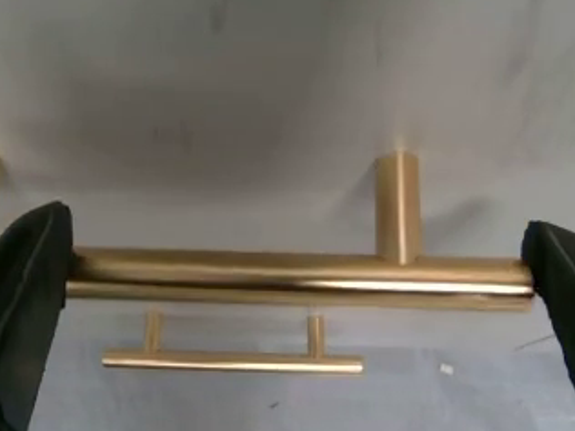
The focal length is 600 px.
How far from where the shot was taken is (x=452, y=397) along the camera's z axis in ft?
1.624

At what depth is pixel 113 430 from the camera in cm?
48.3

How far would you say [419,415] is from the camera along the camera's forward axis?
1.609 feet

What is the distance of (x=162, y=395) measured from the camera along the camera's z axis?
494mm

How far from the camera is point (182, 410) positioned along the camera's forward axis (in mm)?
490

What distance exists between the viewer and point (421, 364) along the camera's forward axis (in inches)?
19.78

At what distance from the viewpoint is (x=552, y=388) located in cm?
49.8
